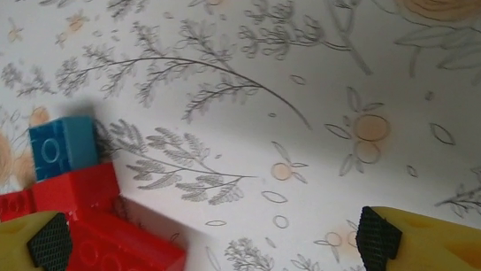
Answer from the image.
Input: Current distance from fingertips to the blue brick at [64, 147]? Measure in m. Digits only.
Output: 0.127
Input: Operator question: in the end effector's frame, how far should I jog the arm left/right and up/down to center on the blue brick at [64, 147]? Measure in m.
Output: left: 0.081, then down: 0.036
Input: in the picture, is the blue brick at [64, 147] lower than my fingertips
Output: no
